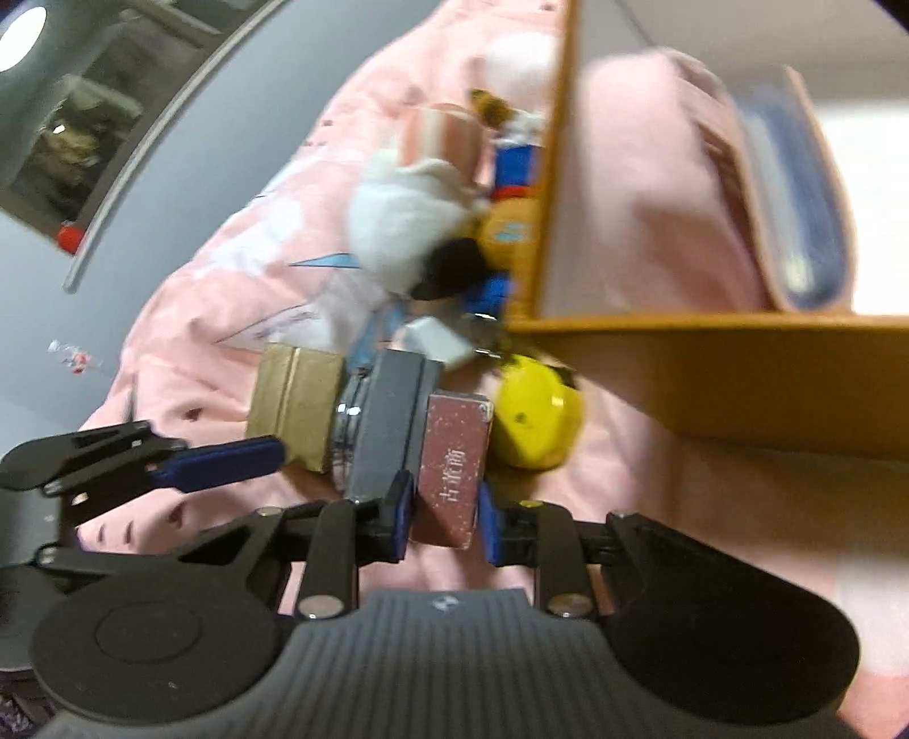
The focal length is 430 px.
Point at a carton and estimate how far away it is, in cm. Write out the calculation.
Pixel: (455, 472)
Edge pixels: (440, 545), (462, 395)
Apparent span = √((462 - 440)² + (545 - 395)²) = 152 px
Actual span ≈ 5.5 cm
Distance = focal length · actual span / apparent span = 430 · 5.5 / 152 = 15.6 cm
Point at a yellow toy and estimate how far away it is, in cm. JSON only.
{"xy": [534, 415], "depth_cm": 20.1}
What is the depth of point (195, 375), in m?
0.259
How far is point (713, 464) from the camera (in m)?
0.139
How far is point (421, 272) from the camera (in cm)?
22.0
